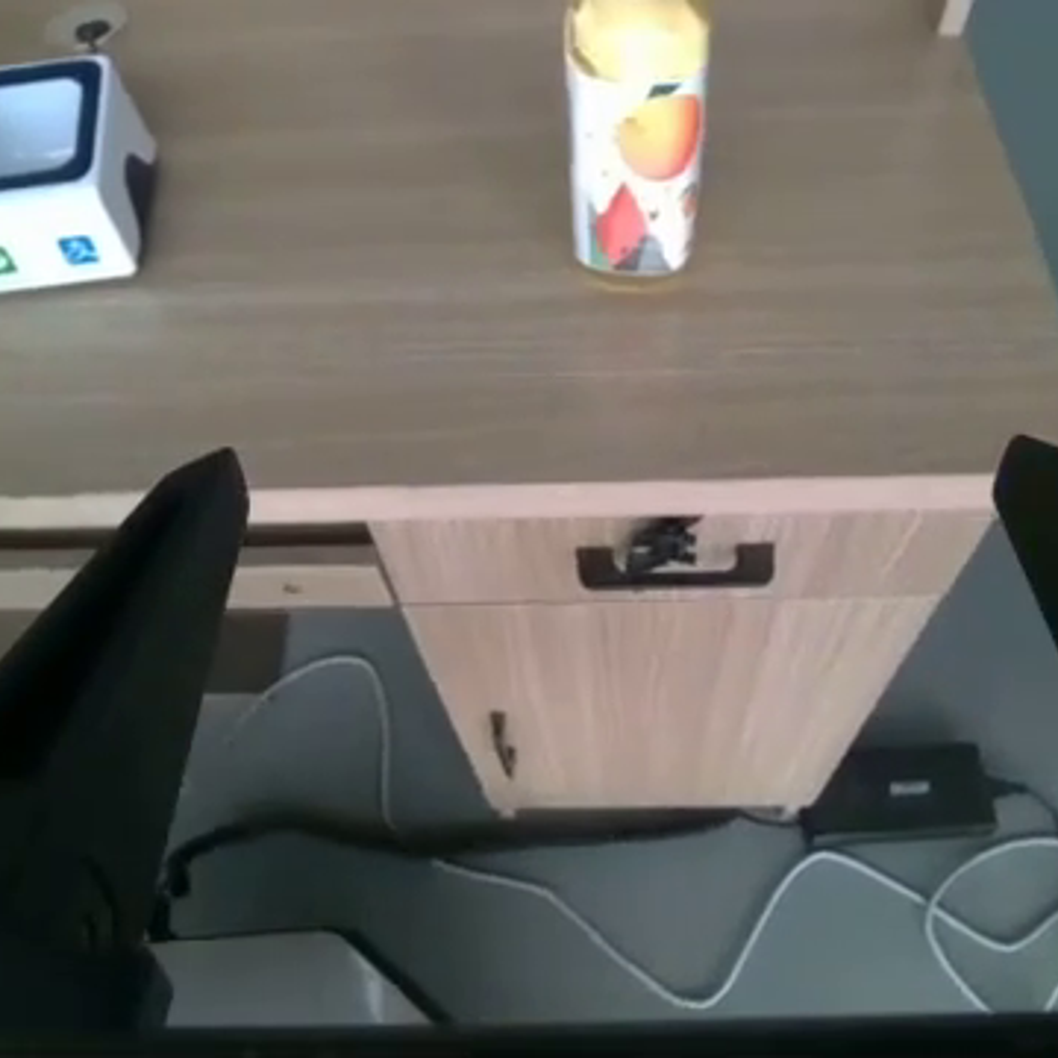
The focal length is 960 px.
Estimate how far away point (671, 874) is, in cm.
104.6
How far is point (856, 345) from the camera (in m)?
0.48
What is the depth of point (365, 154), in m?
0.58
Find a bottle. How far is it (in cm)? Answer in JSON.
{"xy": [656, 189], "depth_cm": 44.4}
